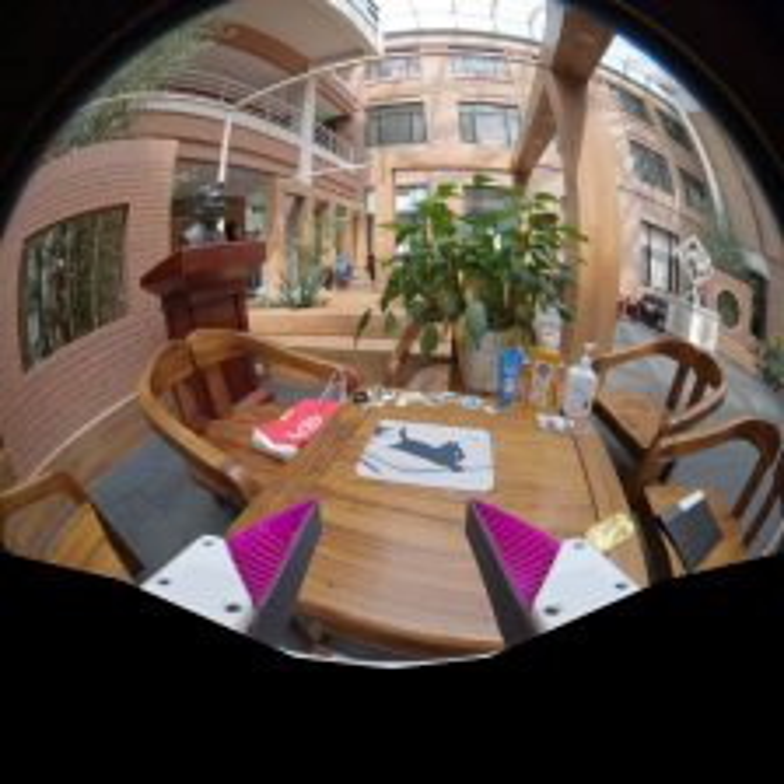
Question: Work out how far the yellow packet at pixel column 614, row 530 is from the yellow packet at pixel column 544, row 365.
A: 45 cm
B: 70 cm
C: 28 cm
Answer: A

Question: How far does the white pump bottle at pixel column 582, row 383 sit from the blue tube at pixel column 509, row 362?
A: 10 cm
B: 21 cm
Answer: B

